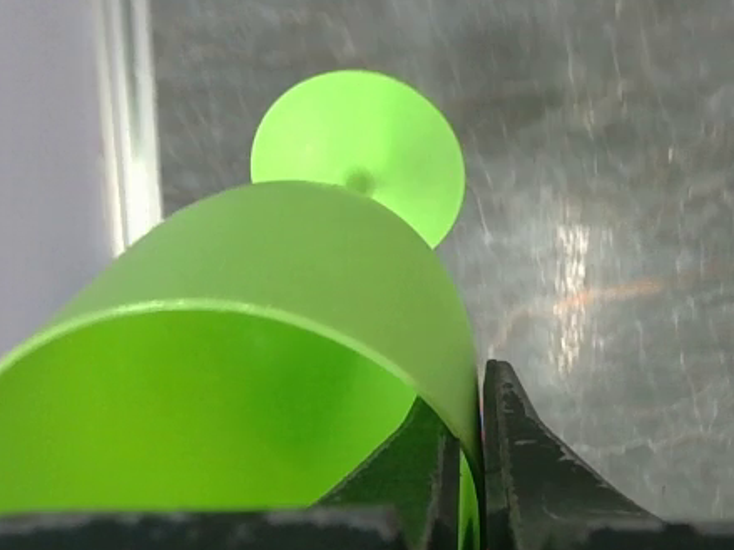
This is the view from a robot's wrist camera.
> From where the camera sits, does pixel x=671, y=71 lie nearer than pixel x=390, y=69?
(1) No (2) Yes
(2) Yes
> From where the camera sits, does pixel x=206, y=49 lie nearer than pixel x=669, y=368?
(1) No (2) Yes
(1) No
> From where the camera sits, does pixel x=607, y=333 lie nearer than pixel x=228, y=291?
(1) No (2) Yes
(1) No
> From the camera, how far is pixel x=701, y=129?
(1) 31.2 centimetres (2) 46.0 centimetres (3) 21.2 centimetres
(1) 31.2 centimetres
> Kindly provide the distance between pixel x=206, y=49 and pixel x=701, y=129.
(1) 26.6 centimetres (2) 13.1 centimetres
(1) 26.6 centimetres
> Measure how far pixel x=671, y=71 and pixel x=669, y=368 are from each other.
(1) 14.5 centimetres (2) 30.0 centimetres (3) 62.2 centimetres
(1) 14.5 centimetres
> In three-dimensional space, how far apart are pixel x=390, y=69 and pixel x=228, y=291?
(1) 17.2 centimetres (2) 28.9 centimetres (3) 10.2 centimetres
(2) 28.9 centimetres
